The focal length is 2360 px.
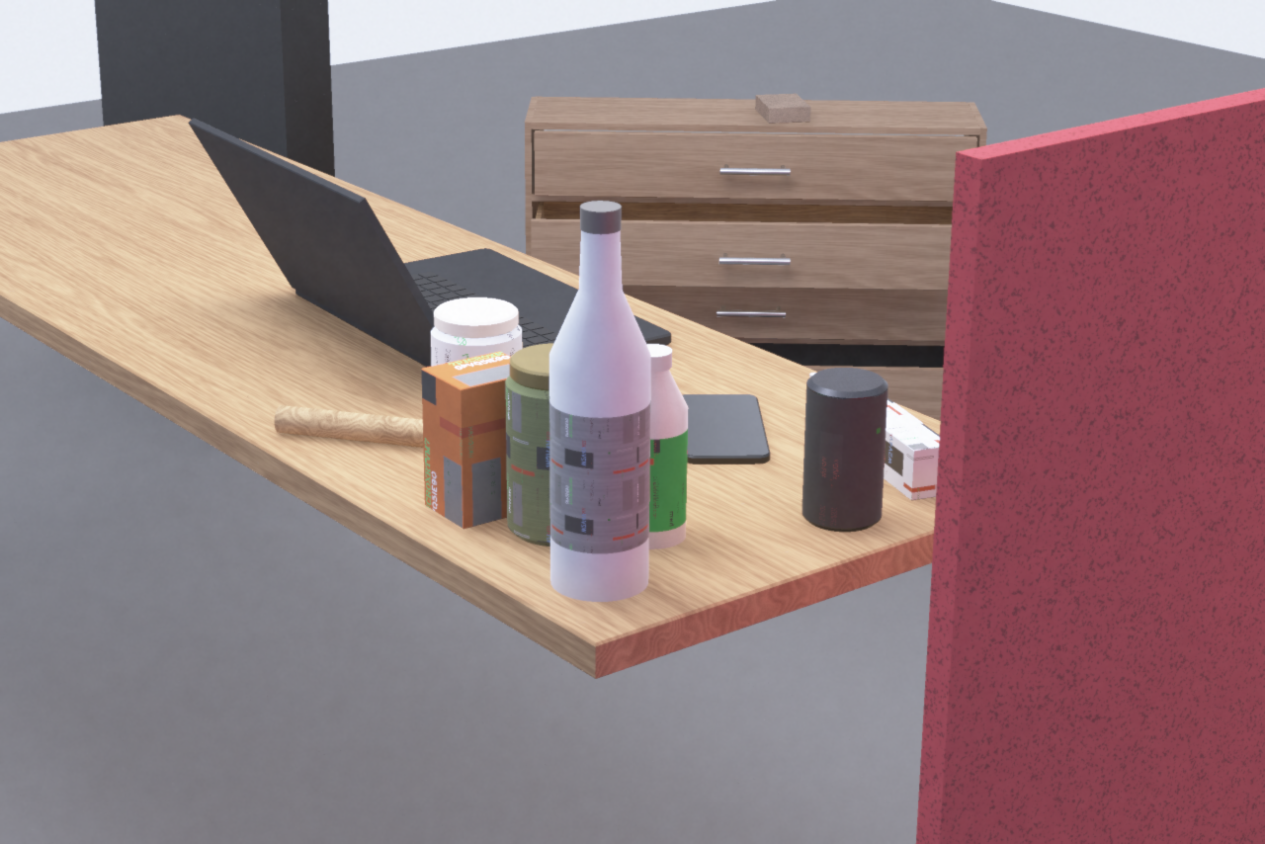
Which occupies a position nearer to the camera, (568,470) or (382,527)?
(568,470)

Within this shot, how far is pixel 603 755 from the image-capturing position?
3053 mm

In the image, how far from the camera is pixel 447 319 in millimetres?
2135

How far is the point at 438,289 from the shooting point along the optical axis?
248.6 cm

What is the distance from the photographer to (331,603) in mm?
3474

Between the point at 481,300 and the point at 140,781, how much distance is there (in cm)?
108.7

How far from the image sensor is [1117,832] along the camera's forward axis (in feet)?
5.152

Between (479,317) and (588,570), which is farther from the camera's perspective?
(479,317)

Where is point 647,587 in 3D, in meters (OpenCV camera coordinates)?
(0.012, 0.128, 1.826)

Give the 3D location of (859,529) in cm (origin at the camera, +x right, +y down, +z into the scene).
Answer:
(18.5, 8.7, 192.7)

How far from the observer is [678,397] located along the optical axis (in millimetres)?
1867

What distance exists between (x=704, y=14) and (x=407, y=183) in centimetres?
224.5

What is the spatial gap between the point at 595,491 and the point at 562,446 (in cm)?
4.2

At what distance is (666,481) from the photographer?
187.5cm

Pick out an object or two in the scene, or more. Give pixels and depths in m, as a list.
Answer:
- can (844,449): 1.898 m
- bottle (600,428): 1.750 m

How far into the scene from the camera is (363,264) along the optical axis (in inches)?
87.80

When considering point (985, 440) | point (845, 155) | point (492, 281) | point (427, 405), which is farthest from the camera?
point (845, 155)

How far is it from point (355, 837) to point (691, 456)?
100.3 cm
